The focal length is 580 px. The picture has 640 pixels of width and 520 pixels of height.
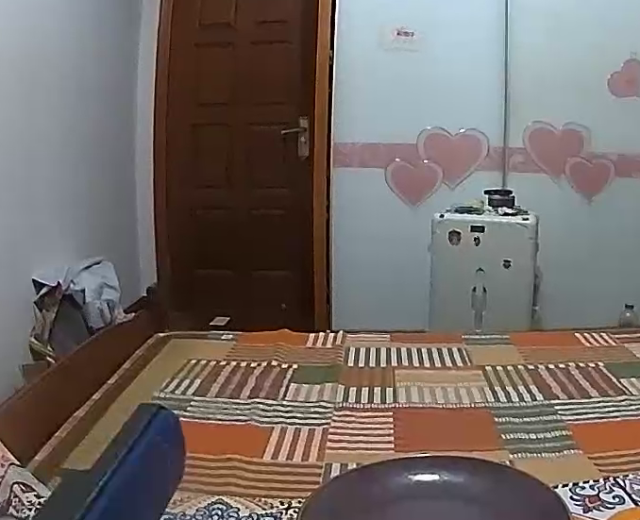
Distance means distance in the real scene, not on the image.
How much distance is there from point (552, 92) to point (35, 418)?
83.44 inches

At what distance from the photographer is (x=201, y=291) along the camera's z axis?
3.026 m

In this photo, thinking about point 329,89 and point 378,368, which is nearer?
point 378,368

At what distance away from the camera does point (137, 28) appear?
277.4 centimetres

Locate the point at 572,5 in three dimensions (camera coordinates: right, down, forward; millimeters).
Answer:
(1007, -1062, 2064)

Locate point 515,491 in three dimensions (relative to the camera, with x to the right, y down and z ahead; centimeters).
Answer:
(14.8, 18.4, 41.3)

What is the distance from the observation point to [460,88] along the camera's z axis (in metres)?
2.181

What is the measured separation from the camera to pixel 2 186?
1.696 metres

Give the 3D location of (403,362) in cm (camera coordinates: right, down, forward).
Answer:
(18.6, 23.4, 129.4)

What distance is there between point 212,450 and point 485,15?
1953mm

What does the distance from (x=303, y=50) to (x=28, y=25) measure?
4.666ft

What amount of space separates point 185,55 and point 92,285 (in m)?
1.436

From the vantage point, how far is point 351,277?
2343 mm

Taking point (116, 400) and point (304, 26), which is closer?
point (116, 400)

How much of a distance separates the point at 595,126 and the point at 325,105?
3.619ft

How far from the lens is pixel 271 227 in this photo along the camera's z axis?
9.587 feet

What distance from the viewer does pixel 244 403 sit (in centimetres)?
109.4

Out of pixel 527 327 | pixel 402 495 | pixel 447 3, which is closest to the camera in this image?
pixel 402 495

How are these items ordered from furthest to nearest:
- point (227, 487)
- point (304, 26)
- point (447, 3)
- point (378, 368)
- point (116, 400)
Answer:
point (304, 26)
point (447, 3)
point (378, 368)
point (116, 400)
point (227, 487)

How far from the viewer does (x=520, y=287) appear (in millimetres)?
1877

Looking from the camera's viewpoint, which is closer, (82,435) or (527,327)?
(82,435)

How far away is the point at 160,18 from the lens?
2800 mm

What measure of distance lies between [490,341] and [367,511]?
1083mm
